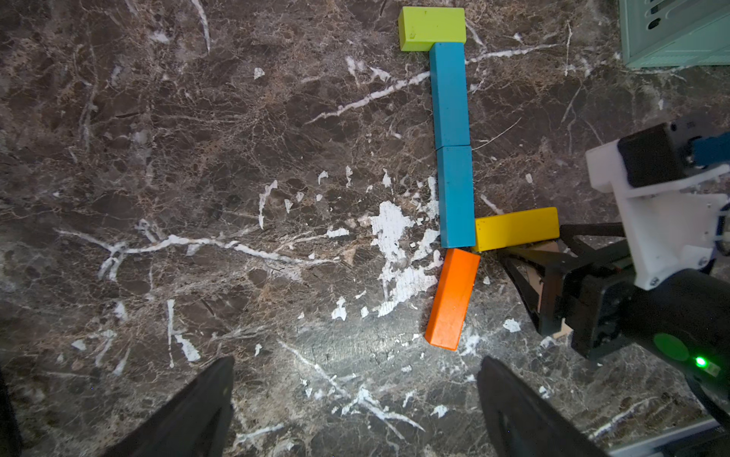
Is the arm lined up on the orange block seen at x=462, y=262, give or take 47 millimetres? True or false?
false

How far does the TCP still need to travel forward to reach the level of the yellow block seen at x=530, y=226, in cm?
16.4 centimetres ahead.

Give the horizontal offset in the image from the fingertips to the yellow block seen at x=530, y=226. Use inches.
Maybe 6.8 inches to the right.

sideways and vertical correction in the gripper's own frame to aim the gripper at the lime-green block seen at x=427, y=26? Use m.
It's 0.065 metres to the right and 0.138 metres up.

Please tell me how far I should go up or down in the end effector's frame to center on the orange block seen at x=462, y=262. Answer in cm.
The up/down offset of the orange block seen at x=462, y=262 from the tool axis, in the gripper frame, is 5.1 centimetres down.

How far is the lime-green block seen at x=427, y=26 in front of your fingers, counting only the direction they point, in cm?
22.6 centimetres ahead.

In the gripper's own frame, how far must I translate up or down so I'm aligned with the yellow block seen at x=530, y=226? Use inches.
The TCP, moving up or down in the gripper's frame to center on the yellow block seen at x=530, y=226, needs to go 0.9 inches down.

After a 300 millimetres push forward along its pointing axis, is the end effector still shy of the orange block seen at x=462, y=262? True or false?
false

